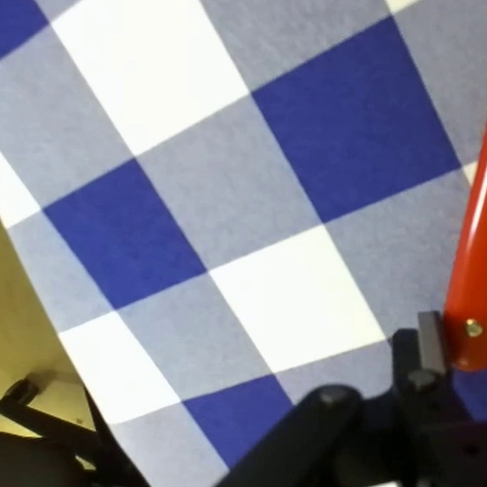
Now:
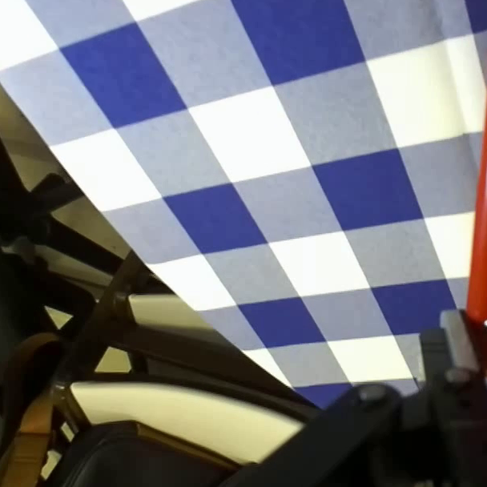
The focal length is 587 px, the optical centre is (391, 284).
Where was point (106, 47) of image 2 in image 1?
[240, 404]
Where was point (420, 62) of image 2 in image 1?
out of view
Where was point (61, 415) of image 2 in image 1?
out of view
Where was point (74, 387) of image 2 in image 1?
out of view
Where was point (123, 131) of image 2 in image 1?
out of view
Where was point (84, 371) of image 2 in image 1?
out of view
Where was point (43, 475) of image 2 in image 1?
out of view
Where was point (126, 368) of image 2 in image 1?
out of view
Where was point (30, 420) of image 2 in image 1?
out of view
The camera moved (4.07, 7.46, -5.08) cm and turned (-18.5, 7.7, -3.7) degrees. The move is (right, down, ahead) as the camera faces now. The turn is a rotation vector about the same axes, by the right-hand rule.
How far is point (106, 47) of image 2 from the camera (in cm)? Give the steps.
Same point in image 1: (240, 404)
Lens distortion: small
With the camera's turn undone = (240, 404) rotated by (18.5, -7.7, 3.7) degrees = (152, 200)
Parallax in y = 200 - 47 = 153 px
Pixels from centre = 200 - 284 = -84 px
Depth = (focal length × move down - pixels from centre × move ahead) / parallax = (587 × 7.46 - (-84) × (-5.08)) / 153 = (4379.02 - 426.72) / 153 = 3952.3 / 153 = 25.8 cm
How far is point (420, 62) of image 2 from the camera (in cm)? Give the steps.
Same point in image 1: out of view, so can't triangulate
Estimated depth ≈ 23.9 cm
